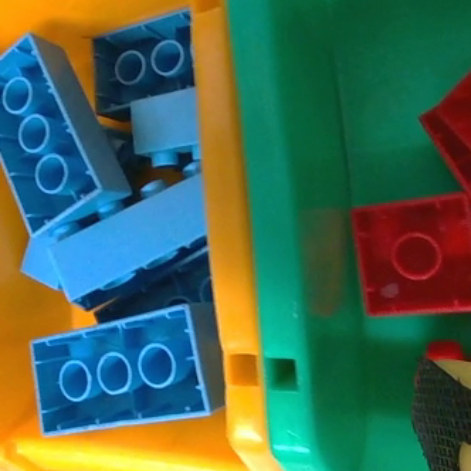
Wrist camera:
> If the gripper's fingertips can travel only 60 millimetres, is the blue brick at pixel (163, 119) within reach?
No
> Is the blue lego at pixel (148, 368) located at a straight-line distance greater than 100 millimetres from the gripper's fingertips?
No
